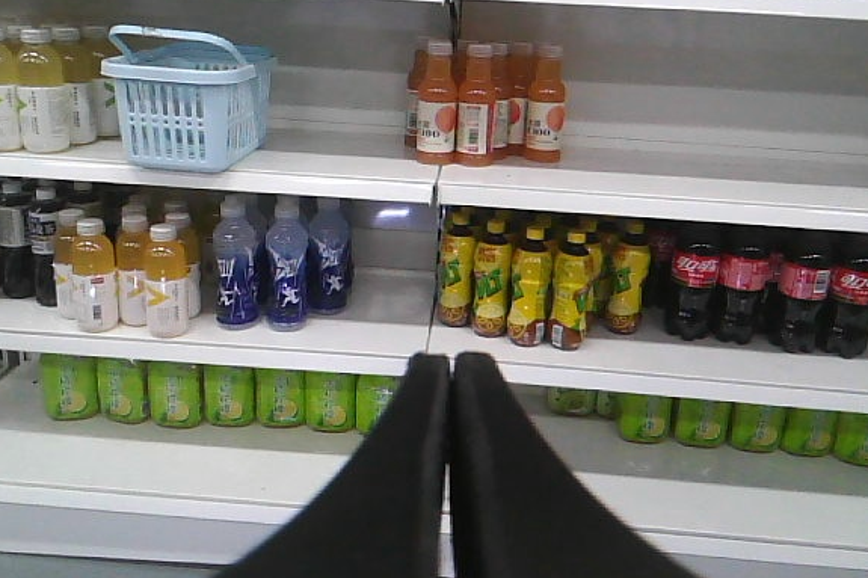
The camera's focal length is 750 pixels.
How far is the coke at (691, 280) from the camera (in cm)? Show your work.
True size: about 7.2 cm
Endpoints: (671, 278), (714, 284)
Apparent size = sqrt((714 - 671)^2 + (284 - 278)^2) = 43 px
Distance = focal length * true size / apparent size = 750 * 7.2 / 43 = 125.6 cm
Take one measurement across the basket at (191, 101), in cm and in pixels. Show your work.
True size: about 24.8 cm
Endpoints: (116, 94), (268, 109)
Apparent size = sqrt((268 - 116)^2 + (109 - 94)^2) = 153 px
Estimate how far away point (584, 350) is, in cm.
126.4
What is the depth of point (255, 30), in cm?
141.4
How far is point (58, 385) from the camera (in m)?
1.40
